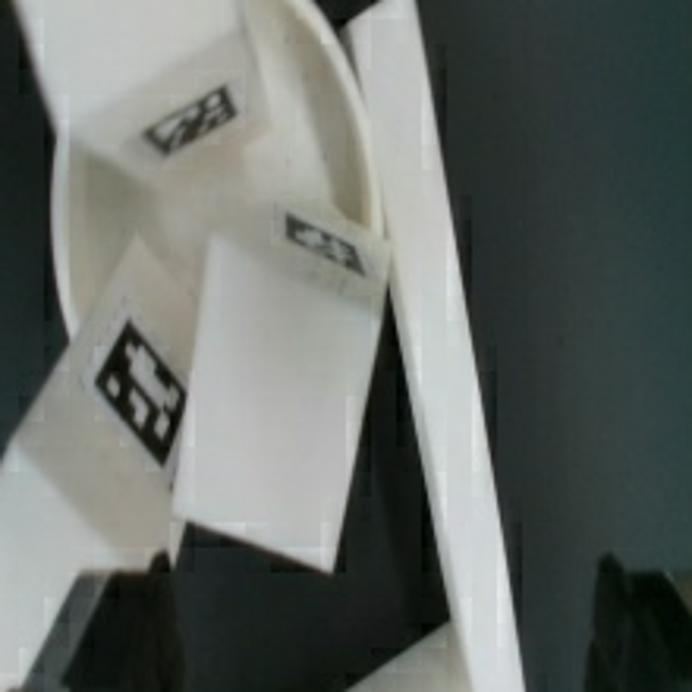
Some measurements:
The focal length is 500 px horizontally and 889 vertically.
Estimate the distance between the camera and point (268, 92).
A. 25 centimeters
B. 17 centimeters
B
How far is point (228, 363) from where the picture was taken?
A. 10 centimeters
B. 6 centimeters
A
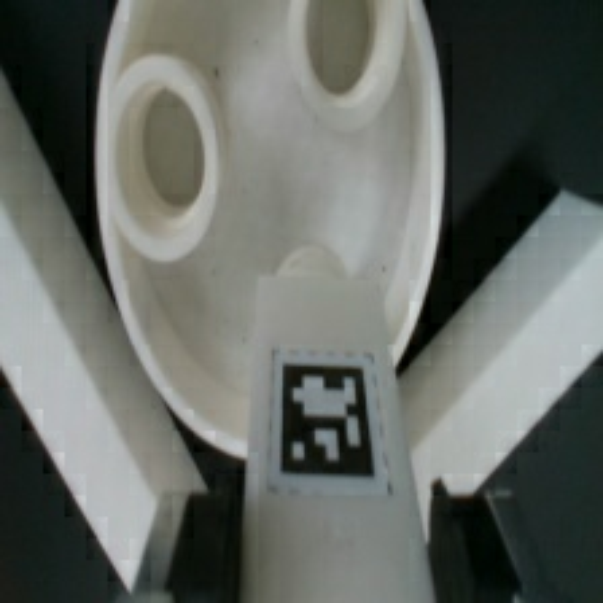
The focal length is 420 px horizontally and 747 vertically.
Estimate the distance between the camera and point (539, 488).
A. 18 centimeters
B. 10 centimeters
A
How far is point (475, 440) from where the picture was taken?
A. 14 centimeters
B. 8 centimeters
A
